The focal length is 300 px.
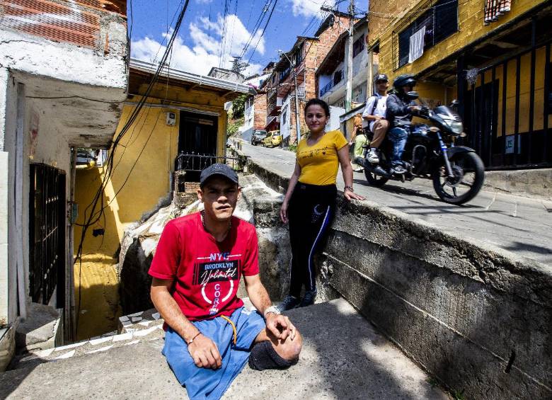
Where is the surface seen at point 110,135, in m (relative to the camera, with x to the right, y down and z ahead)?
(-2.87, -1.12, 5.30)

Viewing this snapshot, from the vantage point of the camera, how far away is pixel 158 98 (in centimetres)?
974

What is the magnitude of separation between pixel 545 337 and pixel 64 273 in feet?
21.5

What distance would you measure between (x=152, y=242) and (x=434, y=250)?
6.72 m

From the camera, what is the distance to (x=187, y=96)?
10227mm

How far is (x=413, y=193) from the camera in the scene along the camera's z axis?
459cm

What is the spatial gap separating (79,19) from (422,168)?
4080 millimetres

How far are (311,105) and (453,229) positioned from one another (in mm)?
1673

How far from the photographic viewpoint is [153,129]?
9.77m

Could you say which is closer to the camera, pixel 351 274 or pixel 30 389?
pixel 30 389

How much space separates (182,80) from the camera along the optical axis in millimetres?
8875

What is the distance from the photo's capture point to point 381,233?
2.31 metres

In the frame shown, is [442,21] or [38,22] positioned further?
[442,21]

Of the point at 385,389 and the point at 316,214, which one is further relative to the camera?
the point at 316,214

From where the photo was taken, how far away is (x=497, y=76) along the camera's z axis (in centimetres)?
780

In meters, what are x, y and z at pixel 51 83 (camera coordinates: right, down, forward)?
(-2.00, -1.03, 2.71)

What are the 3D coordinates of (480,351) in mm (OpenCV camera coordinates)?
(1025, 758, 1525)

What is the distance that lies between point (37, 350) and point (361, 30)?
2107cm

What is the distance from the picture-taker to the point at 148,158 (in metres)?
9.72

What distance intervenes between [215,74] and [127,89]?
23788 mm

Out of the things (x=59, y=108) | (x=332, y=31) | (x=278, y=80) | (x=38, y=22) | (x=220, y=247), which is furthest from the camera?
(x=278, y=80)

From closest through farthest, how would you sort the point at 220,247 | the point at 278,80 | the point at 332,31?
the point at 220,247
the point at 332,31
the point at 278,80

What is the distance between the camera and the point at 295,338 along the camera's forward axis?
1.81 meters
